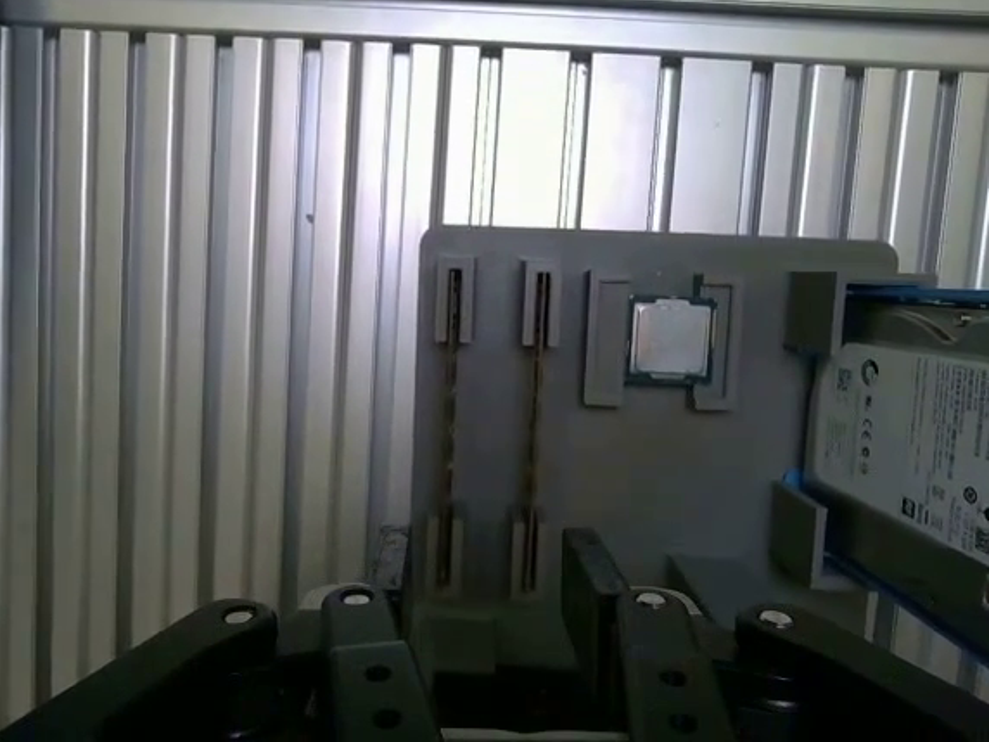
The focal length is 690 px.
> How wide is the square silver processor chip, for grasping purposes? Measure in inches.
Approximately 1.3 inches
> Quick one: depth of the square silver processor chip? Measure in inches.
Approximately 11.1 inches
